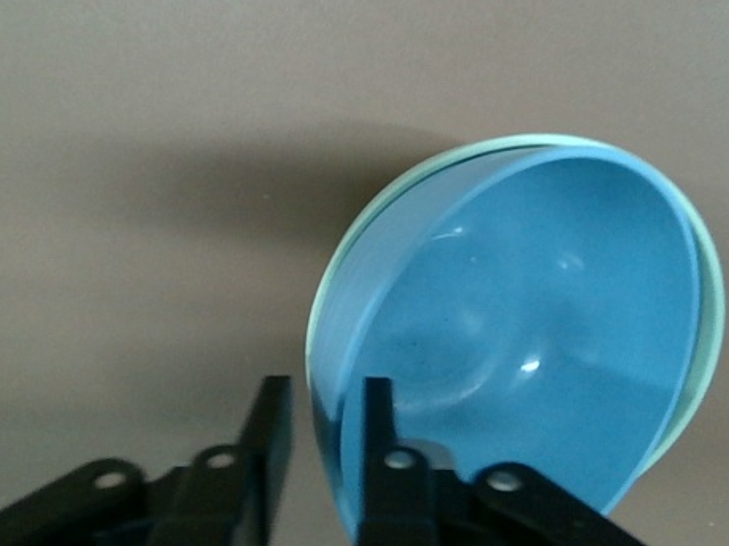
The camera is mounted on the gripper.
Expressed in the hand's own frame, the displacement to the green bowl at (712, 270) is 138 mm to the right, 25 mm up and 63 mm forward.
